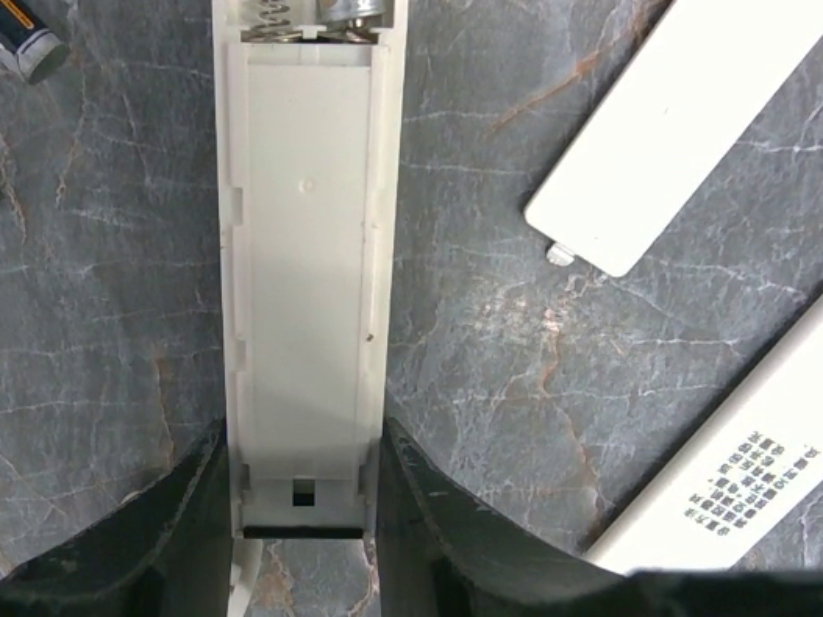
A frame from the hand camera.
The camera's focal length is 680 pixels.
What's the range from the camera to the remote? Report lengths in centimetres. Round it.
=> approx. 11 cm
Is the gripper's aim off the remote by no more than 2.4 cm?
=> nope
